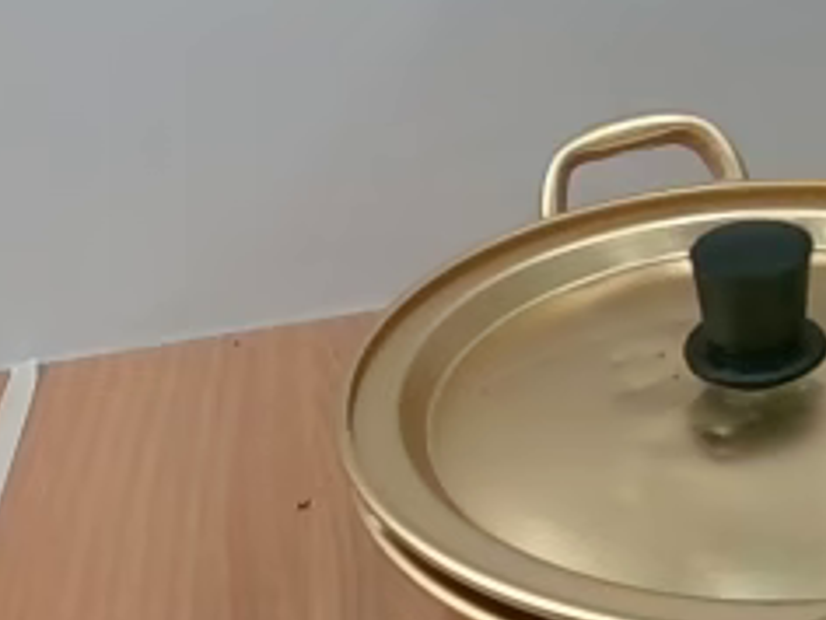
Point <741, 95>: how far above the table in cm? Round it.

6 centimeters

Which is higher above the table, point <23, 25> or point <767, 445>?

point <23, 25>

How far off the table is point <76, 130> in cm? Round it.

8 centimeters

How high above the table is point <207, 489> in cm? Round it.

0 centimeters

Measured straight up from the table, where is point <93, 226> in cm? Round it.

5 centimeters

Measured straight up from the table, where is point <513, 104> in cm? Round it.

7 centimeters

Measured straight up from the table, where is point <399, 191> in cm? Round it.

4 centimeters

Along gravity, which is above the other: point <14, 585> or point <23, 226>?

point <23, 226>

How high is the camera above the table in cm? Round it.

22 centimeters

